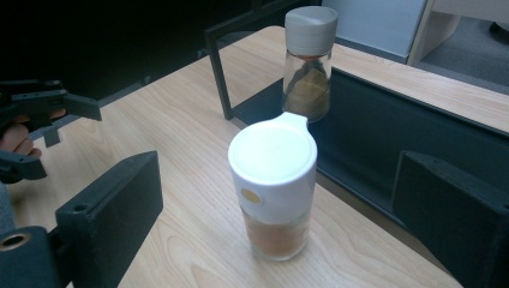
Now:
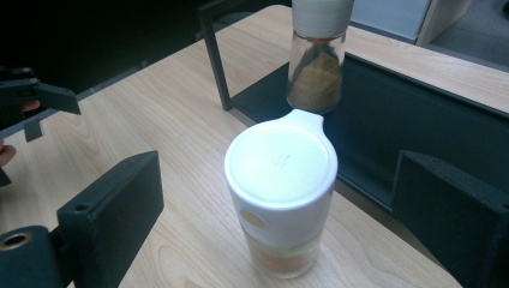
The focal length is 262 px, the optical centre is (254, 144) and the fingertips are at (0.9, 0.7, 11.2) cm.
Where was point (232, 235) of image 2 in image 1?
[233, 227]
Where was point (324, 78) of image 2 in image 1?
[314, 90]
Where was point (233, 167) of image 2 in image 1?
[235, 154]
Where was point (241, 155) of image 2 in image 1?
[242, 144]
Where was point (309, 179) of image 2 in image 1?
[294, 162]
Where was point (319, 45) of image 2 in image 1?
[309, 61]
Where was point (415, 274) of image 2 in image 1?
[393, 257]
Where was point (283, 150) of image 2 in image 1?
[275, 142]
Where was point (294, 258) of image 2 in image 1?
[285, 237]
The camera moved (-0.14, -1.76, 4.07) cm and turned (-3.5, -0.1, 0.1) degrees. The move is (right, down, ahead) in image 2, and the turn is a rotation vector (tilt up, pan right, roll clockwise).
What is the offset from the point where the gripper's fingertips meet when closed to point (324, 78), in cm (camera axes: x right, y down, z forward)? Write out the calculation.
In image 1: (314, 90)
Lens distortion: small
Corrected for the turn = (314, 90) rotated by (3.5, 0.1, -0.1) degrees = (315, 73)
Shift in x = 315 − 324 = -9 px, too small to triangulate
Estimated depth ≈ 30.9 cm
Right of the camera = (x − centre x) × depth / focal length = (324 − 254) × 30.9 / 262 = 8.3 cm
Down from the camera = (y − centre y) × depth / focal length = (78 − 144) × 30.9 / 262 = -7.8 cm
Offset = (right, down, depth) − fingertips = (8.3, -7.8, 30.9) − (0.9, 0.7, 11.2) = (7.4, -8.5, 19.7) cm
Between the fingers? no
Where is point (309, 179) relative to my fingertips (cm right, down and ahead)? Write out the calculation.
In image 1: (294, 162)
Lens distortion: small
Corrected for the turn = (294, 162) rotated by (3.5, 0.1, -0.1) degrees = (294, 146)
Shift in y = 146 − 179 = -33 px
Pixels from centre = 146 − 144 = 2 px
Depth = (focal length × move down − pixels from centre × move ahead) / shift = (262 × (-1.76) − 2 × 4.07) / (-33) = (-461.12 − 8.14) / (-33) = -469.26 / (-33) = 14.2 cm
Right of the camera = (x − centre x) × depth / focal length = (309 − 254) × 14.2 / 262 = 3.0 cm
Down from the camera = (y − centre y) × depth / focal length = (179 − 144) × 14.2 / 262 = 1.9 cm
Offset = (right, down, depth) − fingertips = (3.0, 1.9, 14.2) − (0.9, 0.7, 11.2) = (2.1, 1.2, 3.0) cm
Between the fingers? no
